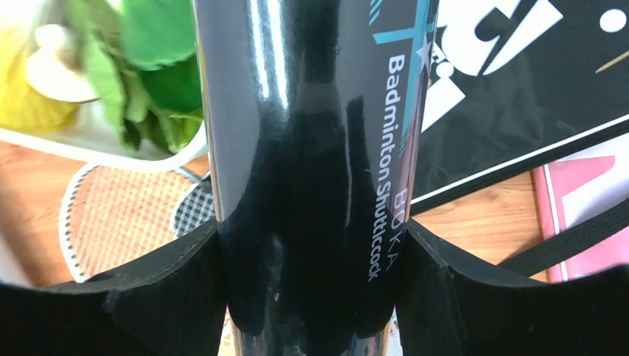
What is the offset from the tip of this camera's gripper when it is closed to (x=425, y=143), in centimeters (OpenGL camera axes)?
(10.4, 4.6, -12.4)

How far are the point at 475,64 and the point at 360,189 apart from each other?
0.776 feet

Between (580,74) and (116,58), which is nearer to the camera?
(580,74)

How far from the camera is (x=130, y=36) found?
0.25 meters

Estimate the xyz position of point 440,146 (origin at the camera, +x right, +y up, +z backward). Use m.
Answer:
(0.110, 0.025, -0.270)

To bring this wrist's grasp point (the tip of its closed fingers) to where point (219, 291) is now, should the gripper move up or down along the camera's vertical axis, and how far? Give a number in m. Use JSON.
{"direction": "down", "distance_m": 0.023}

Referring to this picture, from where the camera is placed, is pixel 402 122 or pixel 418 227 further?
pixel 418 227

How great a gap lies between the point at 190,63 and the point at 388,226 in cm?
22.4

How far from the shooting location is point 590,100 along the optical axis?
0.24 meters

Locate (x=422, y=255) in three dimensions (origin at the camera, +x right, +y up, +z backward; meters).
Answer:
(0.031, -0.022, -0.090)

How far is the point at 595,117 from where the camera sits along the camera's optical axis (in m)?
0.24

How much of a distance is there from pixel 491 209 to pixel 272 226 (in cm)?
25.1

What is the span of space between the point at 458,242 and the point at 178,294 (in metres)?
0.26

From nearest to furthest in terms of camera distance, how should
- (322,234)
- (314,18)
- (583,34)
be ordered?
(314,18), (322,234), (583,34)

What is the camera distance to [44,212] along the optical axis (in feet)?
1.29

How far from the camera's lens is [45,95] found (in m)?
0.34

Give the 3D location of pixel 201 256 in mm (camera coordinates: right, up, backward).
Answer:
(-33, -24, -95)

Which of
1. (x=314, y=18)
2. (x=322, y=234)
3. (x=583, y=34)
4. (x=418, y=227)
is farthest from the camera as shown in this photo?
(x=583, y=34)

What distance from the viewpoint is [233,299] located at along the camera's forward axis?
0.11 metres

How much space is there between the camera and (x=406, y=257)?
4.01 inches

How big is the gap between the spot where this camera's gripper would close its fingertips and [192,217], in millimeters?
207

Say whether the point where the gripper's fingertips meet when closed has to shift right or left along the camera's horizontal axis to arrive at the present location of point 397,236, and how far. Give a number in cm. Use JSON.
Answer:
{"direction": "right", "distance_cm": 3.3}

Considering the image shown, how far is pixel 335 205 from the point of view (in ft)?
0.28

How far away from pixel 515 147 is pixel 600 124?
5.8cm

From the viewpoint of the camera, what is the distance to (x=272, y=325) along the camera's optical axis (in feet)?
0.33

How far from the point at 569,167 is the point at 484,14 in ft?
0.46

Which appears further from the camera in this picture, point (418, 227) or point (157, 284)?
point (418, 227)
